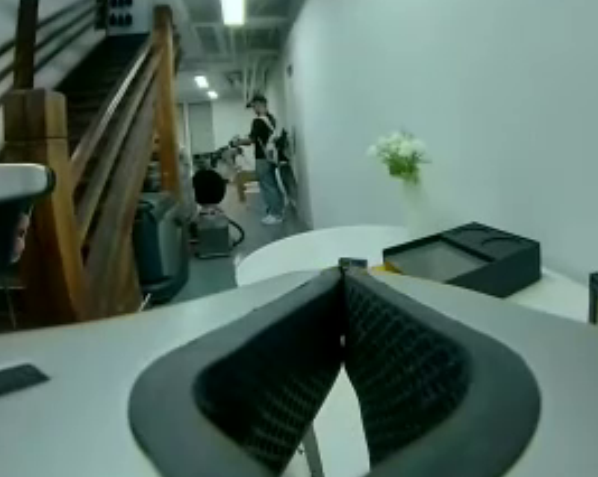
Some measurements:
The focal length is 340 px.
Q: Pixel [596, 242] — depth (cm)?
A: 50 cm
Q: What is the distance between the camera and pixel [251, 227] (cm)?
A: 384 cm
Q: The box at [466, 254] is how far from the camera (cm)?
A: 65 cm
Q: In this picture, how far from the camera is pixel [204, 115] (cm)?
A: 383 cm
